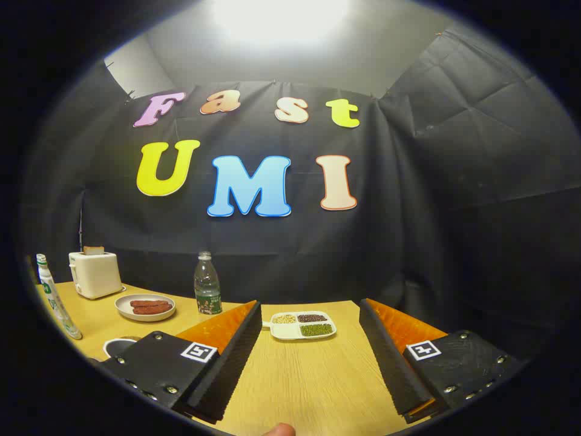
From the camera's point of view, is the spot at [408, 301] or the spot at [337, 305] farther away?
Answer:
spot at [408, 301]
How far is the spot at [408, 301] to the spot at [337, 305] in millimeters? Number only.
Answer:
414
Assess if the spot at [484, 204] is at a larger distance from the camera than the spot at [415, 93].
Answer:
no
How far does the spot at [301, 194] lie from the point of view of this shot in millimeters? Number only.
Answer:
812
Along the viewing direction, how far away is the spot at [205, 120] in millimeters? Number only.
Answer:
814
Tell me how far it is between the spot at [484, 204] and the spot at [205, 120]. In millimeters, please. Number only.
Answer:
1231
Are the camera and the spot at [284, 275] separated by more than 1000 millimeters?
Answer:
no
